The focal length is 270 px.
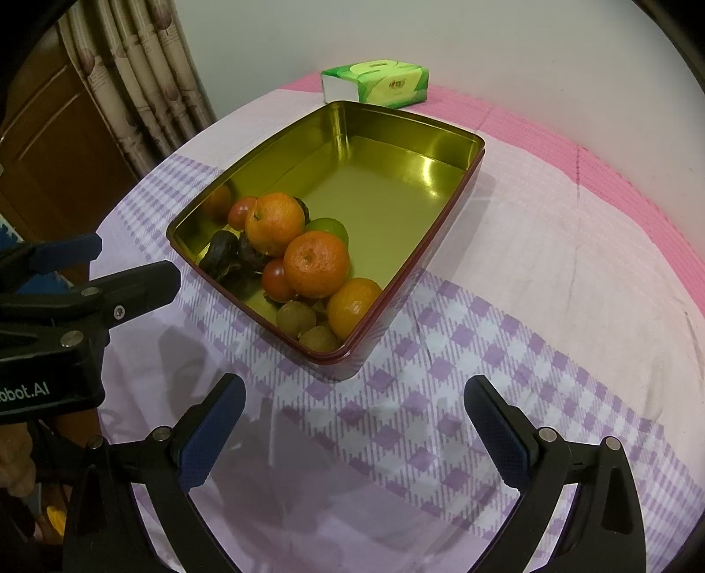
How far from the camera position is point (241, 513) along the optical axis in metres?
0.123

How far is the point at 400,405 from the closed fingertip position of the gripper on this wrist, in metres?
0.044

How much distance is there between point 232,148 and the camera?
310mm

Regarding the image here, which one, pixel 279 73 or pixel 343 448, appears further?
pixel 279 73

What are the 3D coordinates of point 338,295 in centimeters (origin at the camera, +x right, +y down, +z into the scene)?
(-0.8, -0.2, 15.3)

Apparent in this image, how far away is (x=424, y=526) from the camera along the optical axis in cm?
11.4

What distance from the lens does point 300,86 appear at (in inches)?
16.41

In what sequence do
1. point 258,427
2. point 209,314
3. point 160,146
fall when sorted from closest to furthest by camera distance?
point 258,427
point 209,314
point 160,146

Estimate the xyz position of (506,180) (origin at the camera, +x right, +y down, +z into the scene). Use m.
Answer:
(0.165, -0.126, 0.237)

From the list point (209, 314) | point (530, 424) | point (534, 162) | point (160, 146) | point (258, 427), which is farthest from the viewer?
point (160, 146)

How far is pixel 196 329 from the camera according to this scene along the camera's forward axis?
18.8 centimetres

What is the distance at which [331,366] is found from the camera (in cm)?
12.8

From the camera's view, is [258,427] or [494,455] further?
[258,427]

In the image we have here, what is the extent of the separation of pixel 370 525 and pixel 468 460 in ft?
0.227

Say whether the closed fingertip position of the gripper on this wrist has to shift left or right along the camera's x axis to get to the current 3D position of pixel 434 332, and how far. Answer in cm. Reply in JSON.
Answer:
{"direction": "right", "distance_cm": 5.2}

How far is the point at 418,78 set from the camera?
0.970ft

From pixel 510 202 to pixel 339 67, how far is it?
1.014 ft

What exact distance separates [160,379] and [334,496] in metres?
0.156

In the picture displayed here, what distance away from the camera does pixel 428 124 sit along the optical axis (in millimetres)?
219

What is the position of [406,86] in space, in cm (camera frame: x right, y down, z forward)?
(7.8, -30.5, 29.8)

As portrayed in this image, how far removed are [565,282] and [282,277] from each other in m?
0.224

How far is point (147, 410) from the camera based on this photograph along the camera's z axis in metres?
0.158

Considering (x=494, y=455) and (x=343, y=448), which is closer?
(x=494, y=455)

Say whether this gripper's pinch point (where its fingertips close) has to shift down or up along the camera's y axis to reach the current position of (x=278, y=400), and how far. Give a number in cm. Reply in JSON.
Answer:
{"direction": "down", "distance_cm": 2.7}

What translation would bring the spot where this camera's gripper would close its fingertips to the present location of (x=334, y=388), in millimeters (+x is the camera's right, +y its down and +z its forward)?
(-12, 18, 31)

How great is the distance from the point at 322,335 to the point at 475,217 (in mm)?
167

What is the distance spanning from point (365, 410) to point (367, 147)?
0.263 meters
